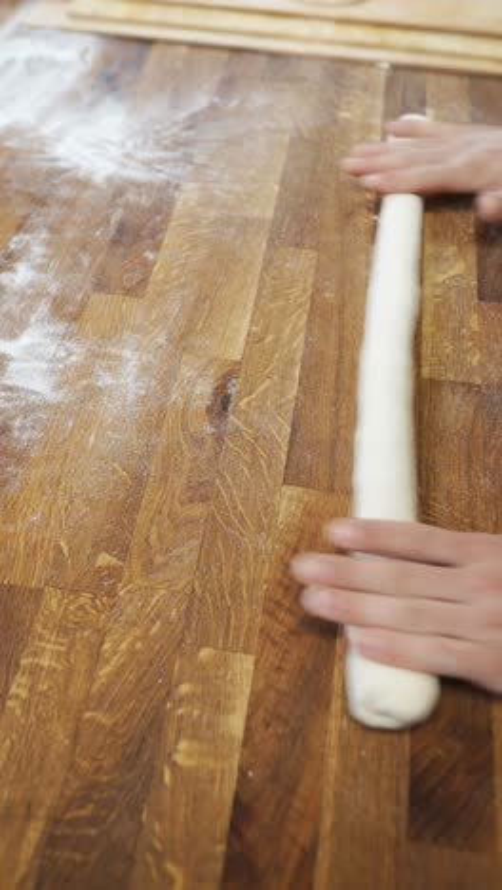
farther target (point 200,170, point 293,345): Point 200,170.
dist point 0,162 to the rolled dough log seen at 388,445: 14.8 in.
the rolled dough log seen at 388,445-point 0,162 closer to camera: The rolled dough log seen at 388,445.
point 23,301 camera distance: 32.1 in.
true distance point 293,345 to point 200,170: 7.4 in.
